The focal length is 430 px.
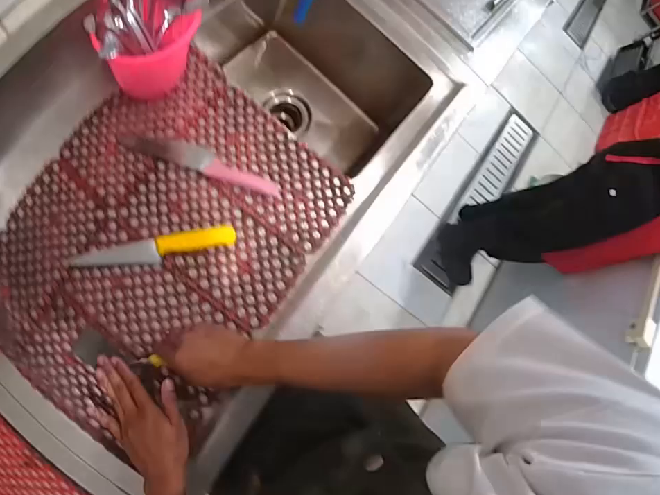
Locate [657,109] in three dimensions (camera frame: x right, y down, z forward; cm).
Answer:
(167.9, -72.6, 166.9)

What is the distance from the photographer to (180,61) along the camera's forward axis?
1.824 feet

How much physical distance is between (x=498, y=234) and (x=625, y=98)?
159.0 centimetres

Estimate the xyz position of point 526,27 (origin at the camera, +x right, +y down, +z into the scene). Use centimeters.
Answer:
(48.4, -57.4, 91.2)

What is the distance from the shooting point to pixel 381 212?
2.293 feet

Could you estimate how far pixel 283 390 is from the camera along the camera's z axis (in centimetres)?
60.7

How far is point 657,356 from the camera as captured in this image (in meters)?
0.755

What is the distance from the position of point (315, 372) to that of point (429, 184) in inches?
50.90

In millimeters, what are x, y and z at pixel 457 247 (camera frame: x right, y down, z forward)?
(503, 2, 1637)

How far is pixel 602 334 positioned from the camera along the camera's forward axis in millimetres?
966

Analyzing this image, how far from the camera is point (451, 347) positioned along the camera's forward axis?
38.9 centimetres

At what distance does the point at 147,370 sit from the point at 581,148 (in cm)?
228.7

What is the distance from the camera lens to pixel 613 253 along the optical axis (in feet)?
3.117

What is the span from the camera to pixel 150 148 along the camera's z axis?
60.6 centimetres

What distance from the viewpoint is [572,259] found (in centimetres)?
111.2
